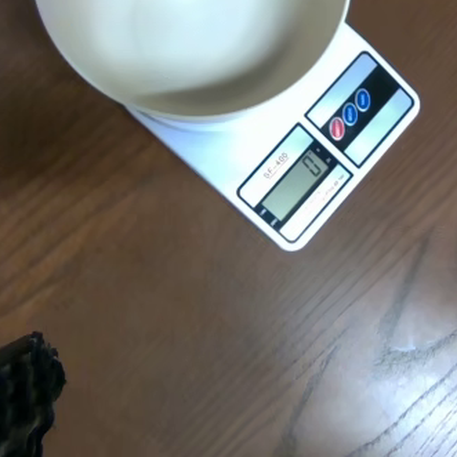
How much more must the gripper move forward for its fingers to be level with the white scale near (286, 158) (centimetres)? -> Estimated 22.8 cm.
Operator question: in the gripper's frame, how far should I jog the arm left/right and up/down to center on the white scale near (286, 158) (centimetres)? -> Shift 1.1 cm to the right and 3.5 cm down.
